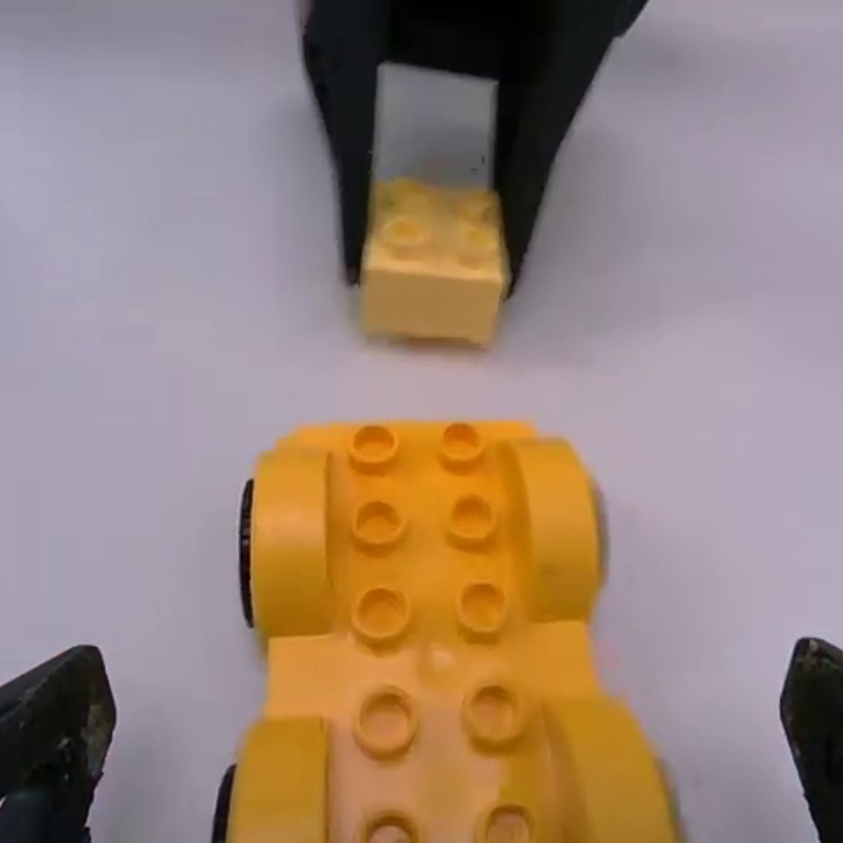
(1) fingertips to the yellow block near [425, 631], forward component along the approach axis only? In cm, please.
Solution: Around 1.5 centimeters forward.
